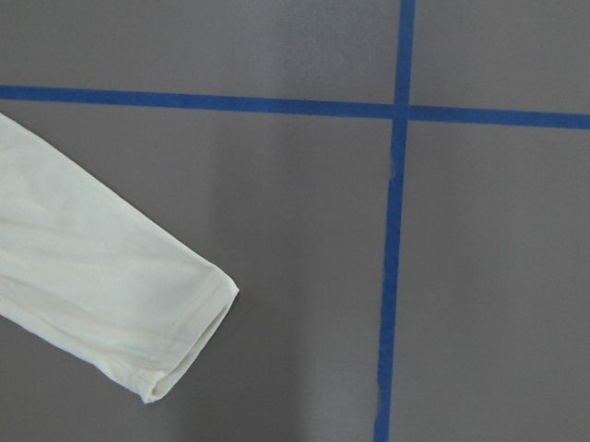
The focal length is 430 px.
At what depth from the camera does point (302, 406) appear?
0.943 ft

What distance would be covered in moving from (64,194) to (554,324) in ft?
1.126

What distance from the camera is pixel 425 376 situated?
11.17 inches

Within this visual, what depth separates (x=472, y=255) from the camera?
28.4 cm

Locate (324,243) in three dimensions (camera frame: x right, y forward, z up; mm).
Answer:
(20, 289, -16)

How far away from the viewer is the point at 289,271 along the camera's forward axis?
0.290 m

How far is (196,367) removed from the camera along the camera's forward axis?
292mm

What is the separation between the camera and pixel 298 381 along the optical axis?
0.945 feet

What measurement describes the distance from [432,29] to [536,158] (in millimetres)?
111

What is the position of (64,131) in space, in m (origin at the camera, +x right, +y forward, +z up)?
(-0.164, 0.301, 0.063)

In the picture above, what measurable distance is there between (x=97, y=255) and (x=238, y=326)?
0.109m

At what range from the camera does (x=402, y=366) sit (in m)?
0.285

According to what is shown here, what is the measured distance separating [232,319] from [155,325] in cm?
5.2

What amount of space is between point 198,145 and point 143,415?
191 millimetres

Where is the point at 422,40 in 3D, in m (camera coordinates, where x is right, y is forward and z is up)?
(0.086, 0.289, 0.122)

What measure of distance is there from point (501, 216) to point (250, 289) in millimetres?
176

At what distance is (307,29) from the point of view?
29.4cm

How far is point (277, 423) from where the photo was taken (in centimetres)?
28.8
